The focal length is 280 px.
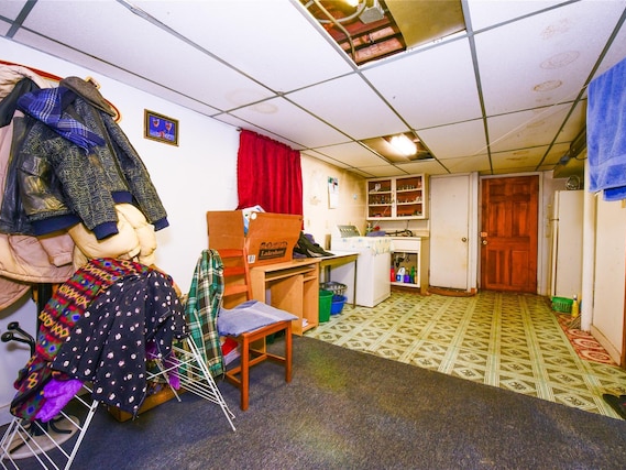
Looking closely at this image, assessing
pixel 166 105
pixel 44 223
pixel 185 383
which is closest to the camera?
pixel 44 223

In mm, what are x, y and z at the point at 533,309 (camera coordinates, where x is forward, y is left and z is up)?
(3772, -3056, -1038)

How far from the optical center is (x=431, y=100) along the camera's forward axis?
2.13m

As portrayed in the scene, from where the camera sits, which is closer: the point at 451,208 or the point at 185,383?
the point at 185,383

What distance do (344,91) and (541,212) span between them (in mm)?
4533

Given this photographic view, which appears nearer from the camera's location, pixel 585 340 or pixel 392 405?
pixel 392 405

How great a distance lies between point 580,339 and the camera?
8.86 feet

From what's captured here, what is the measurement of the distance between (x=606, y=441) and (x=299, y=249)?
2637mm

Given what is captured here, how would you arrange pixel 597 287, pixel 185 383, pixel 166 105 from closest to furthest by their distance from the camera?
pixel 185 383
pixel 166 105
pixel 597 287

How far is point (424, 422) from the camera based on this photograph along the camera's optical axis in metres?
1.57

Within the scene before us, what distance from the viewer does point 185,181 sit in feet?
8.05

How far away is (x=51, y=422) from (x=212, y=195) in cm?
183

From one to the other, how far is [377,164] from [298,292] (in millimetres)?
2447

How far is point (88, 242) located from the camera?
4.52 feet

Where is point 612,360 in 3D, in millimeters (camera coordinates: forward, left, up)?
(2240, -2495, -1045)

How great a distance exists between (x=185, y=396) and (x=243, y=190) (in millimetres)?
1803

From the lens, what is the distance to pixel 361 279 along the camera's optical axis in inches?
156

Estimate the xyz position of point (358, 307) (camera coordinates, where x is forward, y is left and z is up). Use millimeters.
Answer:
(3898, -638, -1016)

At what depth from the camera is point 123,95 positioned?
2049mm

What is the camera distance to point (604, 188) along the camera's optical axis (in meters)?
1.58

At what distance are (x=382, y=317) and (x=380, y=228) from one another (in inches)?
94.8

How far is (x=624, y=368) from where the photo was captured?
2.09 m

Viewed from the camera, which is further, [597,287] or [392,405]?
[597,287]
